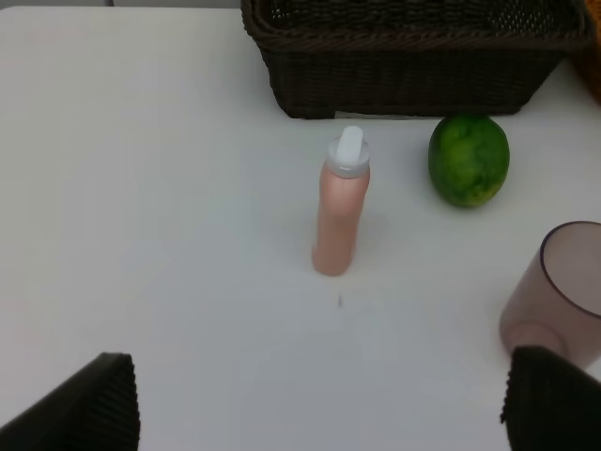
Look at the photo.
If I exchange the positions of the green fruit near x=469, y=160 and the pink bottle near x=340, y=207, which way does the pink bottle near x=340, y=207 travel in this photo, right or left?
a: left
b: right
b
Which side border of the image, right or left, has less space between it and the dark basket near x=413, y=56?
a: left
b: right
b
Going to the green fruit near x=469, y=160 after the pink bottle near x=340, y=207, would the gripper head right or left?
a: right
b: left
a
